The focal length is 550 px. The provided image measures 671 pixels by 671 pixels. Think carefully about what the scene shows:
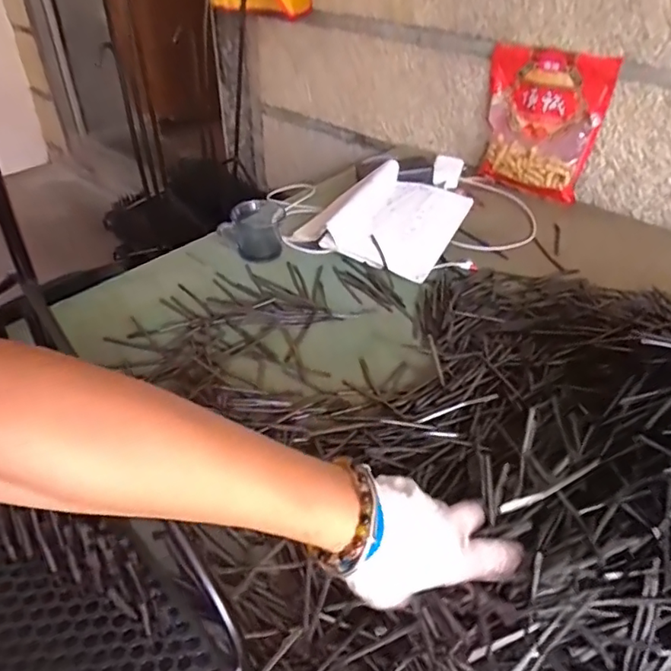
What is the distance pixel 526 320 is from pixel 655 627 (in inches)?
14.23

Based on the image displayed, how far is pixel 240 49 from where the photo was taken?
52.25 inches

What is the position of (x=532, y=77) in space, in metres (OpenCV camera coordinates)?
(0.339, -0.442, 0.939)

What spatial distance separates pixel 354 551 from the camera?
29.4 centimetres

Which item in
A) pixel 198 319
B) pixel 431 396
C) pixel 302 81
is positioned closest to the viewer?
pixel 431 396

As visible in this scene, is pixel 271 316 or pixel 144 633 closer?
pixel 144 633

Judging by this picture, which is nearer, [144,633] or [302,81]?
[144,633]

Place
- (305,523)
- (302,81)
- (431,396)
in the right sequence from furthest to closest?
(302,81), (431,396), (305,523)

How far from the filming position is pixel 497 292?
2.433 feet

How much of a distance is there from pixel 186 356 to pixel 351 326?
0.670 feet

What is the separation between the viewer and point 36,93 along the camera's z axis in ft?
7.272

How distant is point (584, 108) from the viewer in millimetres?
909

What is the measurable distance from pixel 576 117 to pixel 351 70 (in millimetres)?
517

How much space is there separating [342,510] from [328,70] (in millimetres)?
1212

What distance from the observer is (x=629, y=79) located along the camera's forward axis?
33.51 inches

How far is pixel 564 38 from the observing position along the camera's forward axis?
34.91 inches

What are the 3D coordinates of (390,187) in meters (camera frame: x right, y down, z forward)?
(0.089, -0.239, 0.885)

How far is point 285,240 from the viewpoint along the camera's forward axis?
825mm

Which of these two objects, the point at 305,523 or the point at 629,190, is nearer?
the point at 305,523

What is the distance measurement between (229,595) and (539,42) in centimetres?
94.7

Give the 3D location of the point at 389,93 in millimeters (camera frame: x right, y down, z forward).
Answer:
(115, -518, 1169)

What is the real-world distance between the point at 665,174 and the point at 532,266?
0.283 meters

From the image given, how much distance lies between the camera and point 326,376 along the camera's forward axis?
623mm
